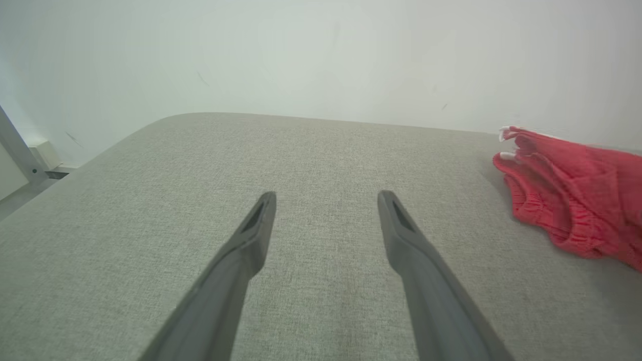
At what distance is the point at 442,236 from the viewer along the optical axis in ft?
0.748

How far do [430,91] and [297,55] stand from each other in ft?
1.079

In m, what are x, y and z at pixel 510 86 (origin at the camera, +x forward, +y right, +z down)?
(0.578, 0.447, -0.222)

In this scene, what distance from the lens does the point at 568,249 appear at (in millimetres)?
207

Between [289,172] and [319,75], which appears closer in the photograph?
[289,172]

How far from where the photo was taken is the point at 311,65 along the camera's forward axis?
60.1cm

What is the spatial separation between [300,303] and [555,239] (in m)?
0.238

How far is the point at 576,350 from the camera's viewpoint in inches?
6.17

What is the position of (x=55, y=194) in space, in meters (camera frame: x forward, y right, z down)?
(0.282, -0.312, 0.016)

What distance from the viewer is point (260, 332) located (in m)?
0.166

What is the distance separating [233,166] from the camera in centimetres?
31.4

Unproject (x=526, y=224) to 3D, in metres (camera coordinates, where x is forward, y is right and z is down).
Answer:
(0.240, 0.206, 0.044)

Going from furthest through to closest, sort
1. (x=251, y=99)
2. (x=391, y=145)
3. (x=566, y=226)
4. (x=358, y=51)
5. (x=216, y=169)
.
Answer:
(x=251, y=99)
(x=358, y=51)
(x=391, y=145)
(x=216, y=169)
(x=566, y=226)

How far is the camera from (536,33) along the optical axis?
0.515m

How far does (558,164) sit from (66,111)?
112.0cm

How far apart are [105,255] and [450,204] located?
0.330m

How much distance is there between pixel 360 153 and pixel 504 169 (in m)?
0.170

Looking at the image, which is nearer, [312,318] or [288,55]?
[312,318]

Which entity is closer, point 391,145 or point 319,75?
point 391,145

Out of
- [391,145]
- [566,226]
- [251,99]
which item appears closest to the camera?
[566,226]

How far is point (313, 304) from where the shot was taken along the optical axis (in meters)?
0.180

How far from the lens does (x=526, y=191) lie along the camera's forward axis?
242 millimetres

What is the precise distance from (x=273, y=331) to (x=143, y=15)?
29.08 inches
